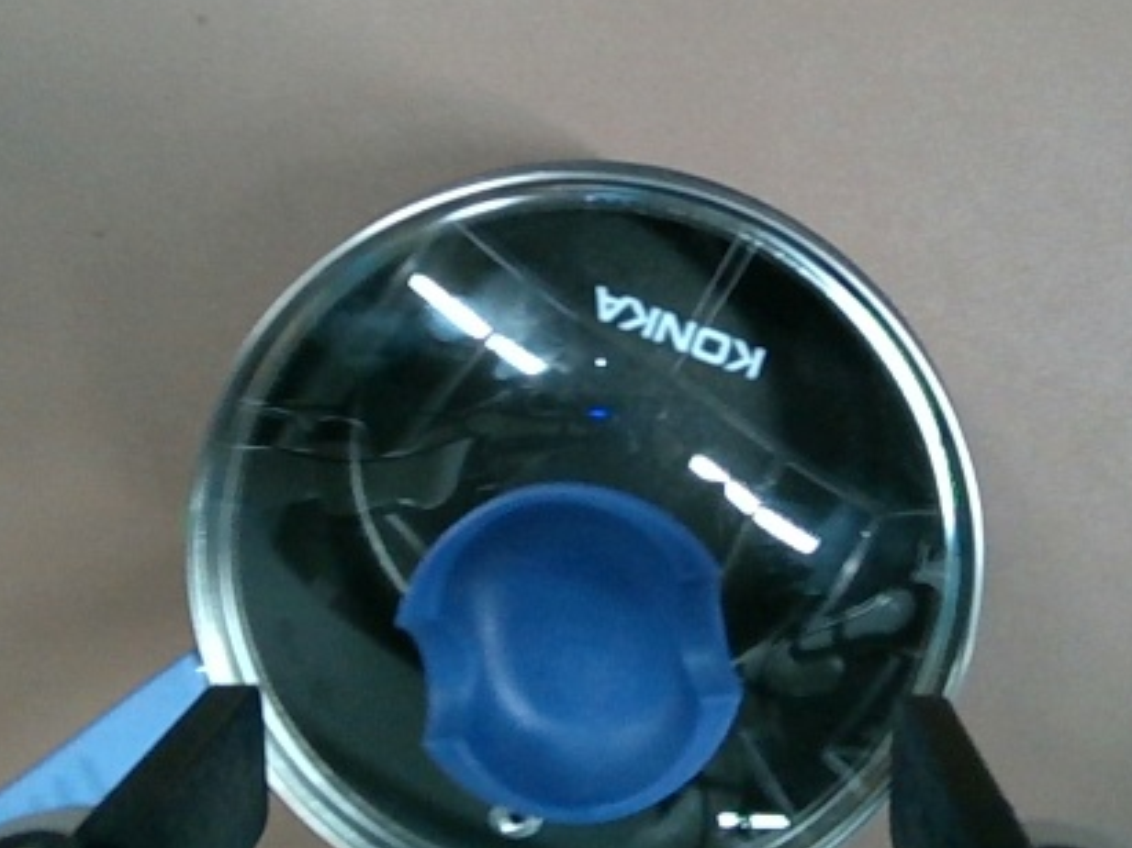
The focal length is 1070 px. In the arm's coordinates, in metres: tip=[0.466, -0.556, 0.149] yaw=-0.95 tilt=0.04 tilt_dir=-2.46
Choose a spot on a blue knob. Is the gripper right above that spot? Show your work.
Blue knob: at (577, 645)
Where the gripper would land: (587, 694)
Gap right in the picture ≈ -0.002 m
Gap up in the picture ≈ 0.008 m
Picture right, in the arm's axes = (cos(yaw), sin(yaw)) = (cos(-0.95), sin(-0.95)) = (0.582, -0.813)
Picture up, in the arm's axes = (-sin(yaw), cos(yaw)) = (0.813, 0.582)
Move = gap right × picture right + gap up × picture up = -0.002 × (0.582, -0.813) + 0.008 × (0.813, 0.582) = (0.005, 0.006) m
Target = tip + move = (0.466, -0.556) + (0.005, 0.006) = (0.471, -0.550) m
Length of the move = √(0.005² + 0.006²) = 0.008 m
Lined up (within 0.02 m)? 0.008 < 0.02, so yes
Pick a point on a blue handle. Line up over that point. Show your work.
Blue handle: at (34, 799)
Where the gripper would land: (587, 694)
Gap right in the picture ≈ -0.128 m
Gap up in the picture ≈ -0.045 m
Picture right, in the arm's axes = (cos(yaw), sin(yaw)) = (cos(-0.95), sin(-0.95)) = (0.582, -0.813)
Picture up, in the arm's axes = (-sin(yaw), cos(yaw)) = (0.813, 0.582)
Move = gap right × picture right + gap up × picture up = -0.128 × (0.582, -0.813) + (-0.045) × (0.813, 0.582) = (-0.111, 0.078) m
Target = tip + move = (0.466, -0.556) + (-0.111, 0.078) = (0.355, -0.478) m
Length of the move = √((-0.111)² + 0.078²) = 0.136 m
Already lined up (within 0.02 m)? 0.136 ≥ 0.02, so no
